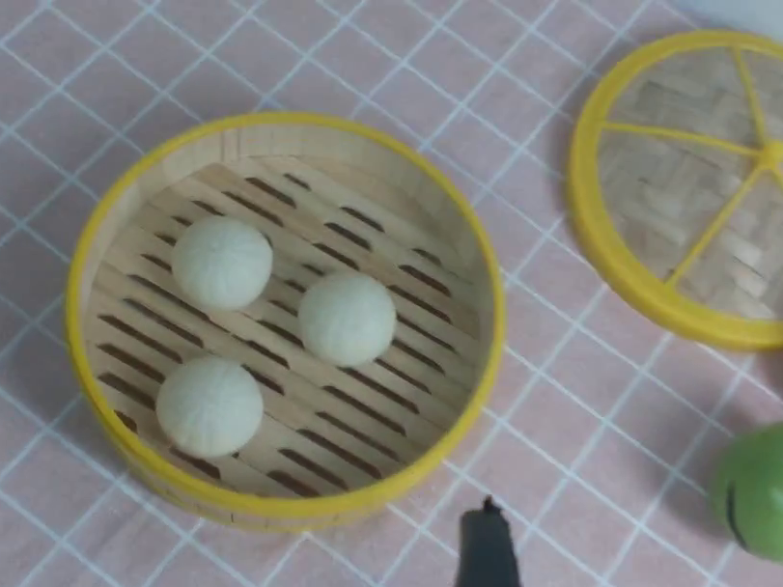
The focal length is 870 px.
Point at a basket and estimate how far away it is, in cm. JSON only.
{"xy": [353, 206], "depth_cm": 49.5}
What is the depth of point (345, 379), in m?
0.464
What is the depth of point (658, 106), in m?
0.540
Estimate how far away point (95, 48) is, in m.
0.540
